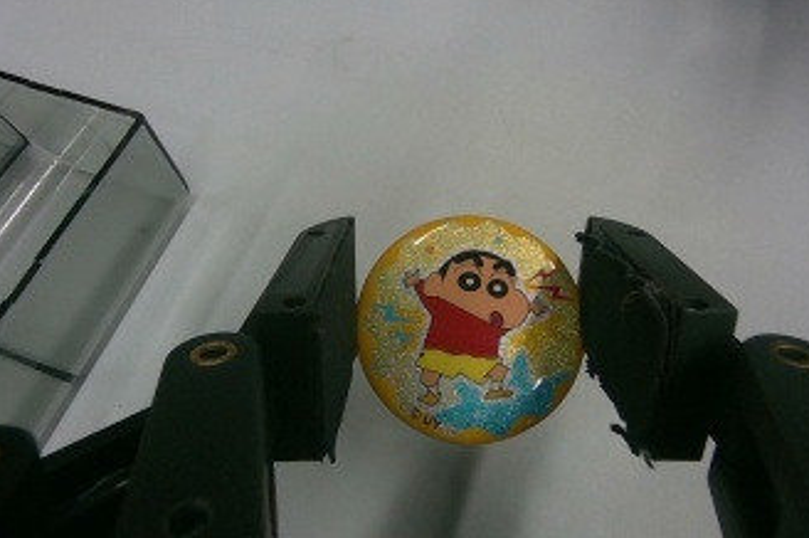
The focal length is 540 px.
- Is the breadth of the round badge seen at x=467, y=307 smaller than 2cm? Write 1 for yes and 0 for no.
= 0
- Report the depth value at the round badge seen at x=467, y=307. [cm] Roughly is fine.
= 9
